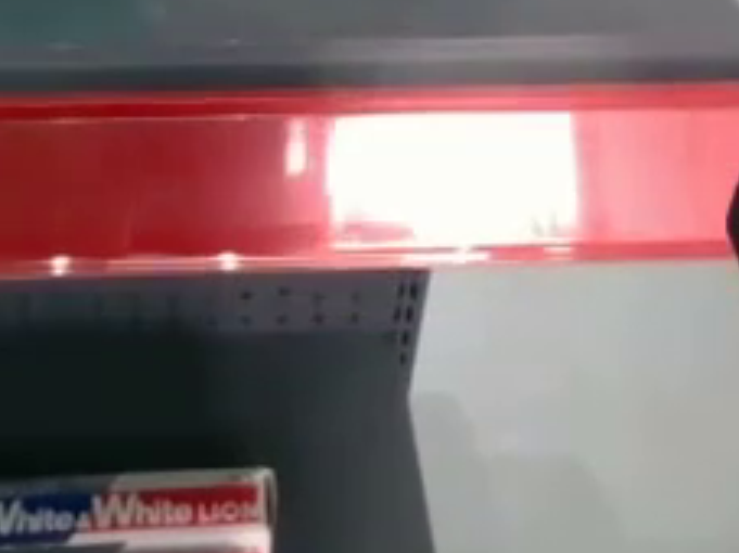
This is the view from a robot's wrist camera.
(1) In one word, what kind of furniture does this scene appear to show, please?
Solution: Shelving
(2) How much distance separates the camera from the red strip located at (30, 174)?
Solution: 22.6 cm
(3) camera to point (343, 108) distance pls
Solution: 23.1 cm
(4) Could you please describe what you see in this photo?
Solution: The photo shows a close, slightly blurry view of a dark grey shelving unit with a glossy red strip running across it, which reflects a bright patch of light. At the bottom left is part of a box with lettering on it that reads "White & White LION". To the right, below the strip, is a plain pale grey area.
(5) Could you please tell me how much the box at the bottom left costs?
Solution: Sorry, I can't tell its price.
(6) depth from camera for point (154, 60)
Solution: 22.5 cm
